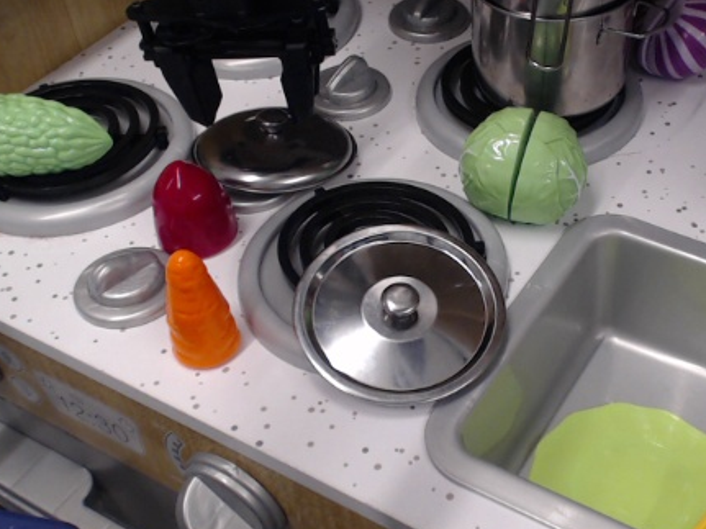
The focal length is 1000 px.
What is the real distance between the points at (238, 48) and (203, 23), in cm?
2.3
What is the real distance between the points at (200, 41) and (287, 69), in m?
0.048
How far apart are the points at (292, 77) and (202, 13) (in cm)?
5.3
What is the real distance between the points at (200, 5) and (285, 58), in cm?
4.7
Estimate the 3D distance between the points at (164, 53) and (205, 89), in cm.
3.8
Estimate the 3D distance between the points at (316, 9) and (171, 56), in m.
0.080
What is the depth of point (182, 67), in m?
0.508
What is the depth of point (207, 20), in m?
0.489
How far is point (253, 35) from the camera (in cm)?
51.0
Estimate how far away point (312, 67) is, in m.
0.509
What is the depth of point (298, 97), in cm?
51.8
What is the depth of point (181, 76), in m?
0.512
